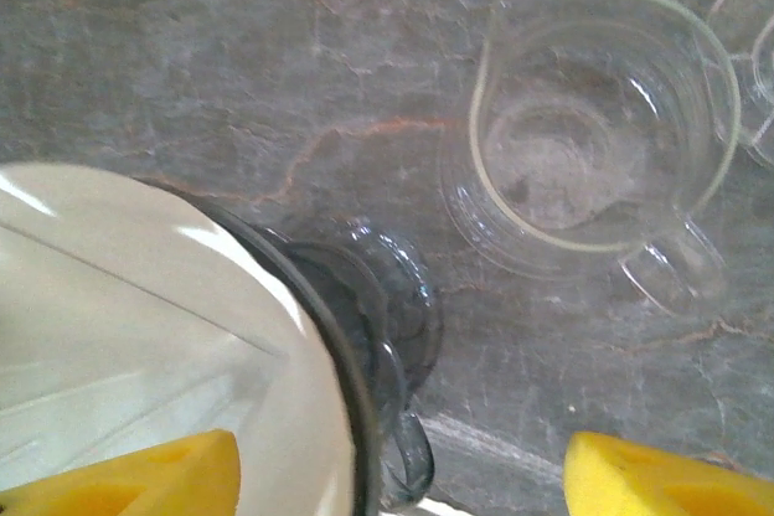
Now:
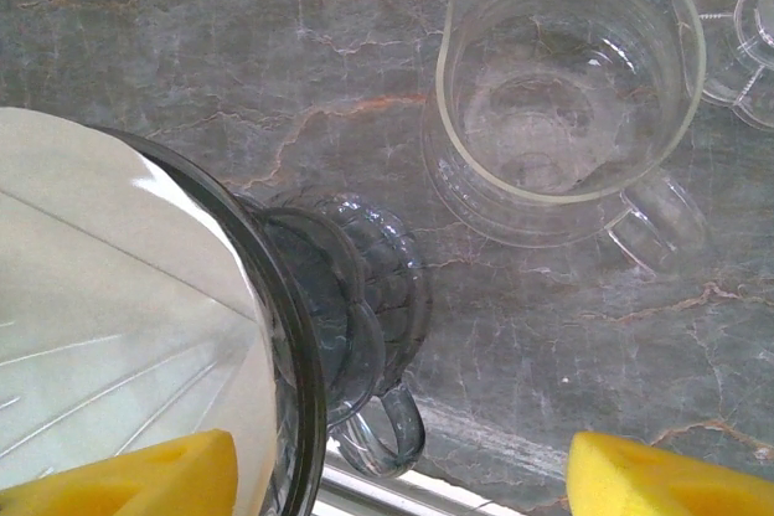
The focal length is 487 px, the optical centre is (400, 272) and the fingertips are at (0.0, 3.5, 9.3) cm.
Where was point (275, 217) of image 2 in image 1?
[297, 251]
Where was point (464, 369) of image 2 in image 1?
[471, 394]
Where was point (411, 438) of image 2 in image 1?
[420, 468]
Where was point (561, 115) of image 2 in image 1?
[577, 147]
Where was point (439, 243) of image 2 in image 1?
[451, 268]
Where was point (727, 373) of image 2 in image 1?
[730, 407]
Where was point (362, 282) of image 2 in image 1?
[385, 315]
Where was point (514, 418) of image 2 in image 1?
[519, 444]
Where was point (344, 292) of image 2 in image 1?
[366, 325]
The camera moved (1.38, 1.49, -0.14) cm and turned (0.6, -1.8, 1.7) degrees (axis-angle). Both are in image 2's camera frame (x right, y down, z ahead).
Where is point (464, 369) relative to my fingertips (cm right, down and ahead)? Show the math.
In image 1: (471, 394)
Lens distortion: small
With the camera's turn undone = (471, 394) rotated by (-0.6, 1.8, -1.7) degrees = (491, 398)
Shift in y = 398 − 369 = 29 px
Pixels from centre = 398 − 272 = 126 px
Depth = (focal length × move down − pixels from centre × move ahead) / shift = (487 × 1.49 − 126 × (-0.14)) / 29 = (725.63 − (-17.64)) / 29 = 743.27 / 29 = 25.6 cm
Right of the camera = (x − centre x) × depth / focal length = (464 − 400) × 25.6 / 487 = 3.4 cm
Down from the camera = (y − centre y) × depth / focal length = (369 − 272) × 25.6 / 487 = 5.1 cm
From the fingertips = (right, down, depth) − fingertips = (3.4, 5.1, 25.6) − (0.0, 3.5, 9.3) = (3.4, 1.6, 16.3) cm
Between the fingers? no
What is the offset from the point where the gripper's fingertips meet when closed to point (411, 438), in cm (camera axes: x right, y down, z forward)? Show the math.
In image 1: (420, 468)
Lens distortion: small
With the camera's turn undone = (420, 468) rotated by (-0.6, 1.8, -1.7) degrees = (441, 473)
Shift in y = 473 − 438 = 35 px
Pixels from centre = 473 − 272 = 201 px
Depth = (focal length × move down − pixels from centre × move ahead) / shift = (487 × 1.49 − 201 × (-0.14)) / 35 = (725.63 − (-28.14)) / 35 = 753.77 / 35 = 21.5 cm
Right of the camera = (x − centre x) × depth / focal length = (411 − 400) × 21.5 / 487 = 0.5 cm
Down from the camera = (y − centre y) × depth / focal length = (438 − 272) × 21.5 / 487 = 7.3 cm
From the fingertips = (right, down, depth) − fingertips = (0.5, 7.3, 21.5) − (0.0, 3.5, 9.3) = (0.5, 3.8, 12.2) cm
Between the fingers? no
